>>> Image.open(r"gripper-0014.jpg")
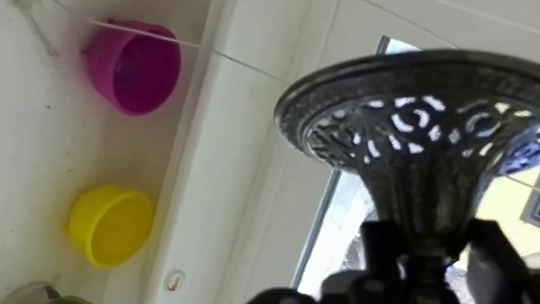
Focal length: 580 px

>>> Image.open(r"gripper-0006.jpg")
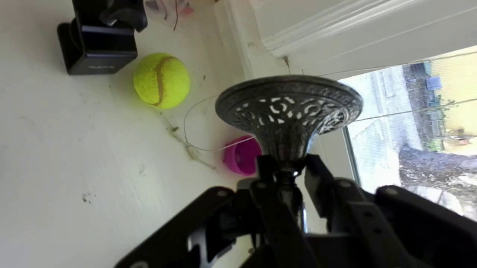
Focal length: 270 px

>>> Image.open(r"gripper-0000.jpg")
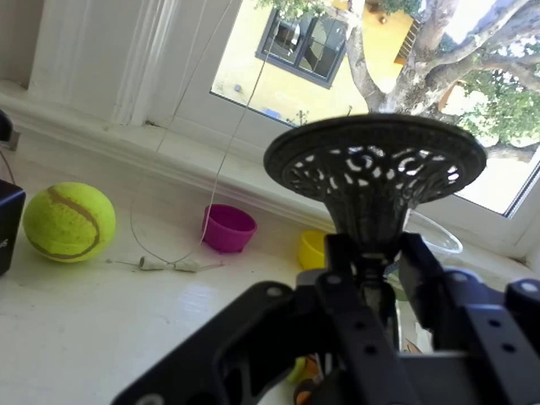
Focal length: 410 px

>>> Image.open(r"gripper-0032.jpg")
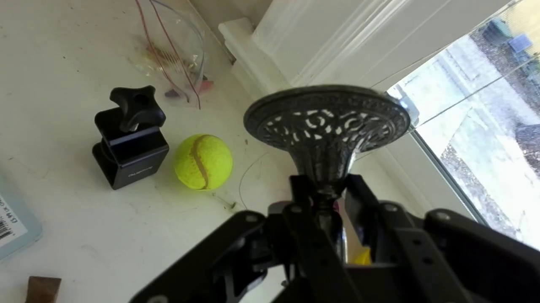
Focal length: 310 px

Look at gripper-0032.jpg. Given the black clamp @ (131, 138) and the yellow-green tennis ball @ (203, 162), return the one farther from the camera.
yellow-green tennis ball
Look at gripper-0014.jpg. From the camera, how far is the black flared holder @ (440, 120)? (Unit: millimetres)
149
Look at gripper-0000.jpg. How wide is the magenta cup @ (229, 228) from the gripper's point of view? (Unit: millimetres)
59
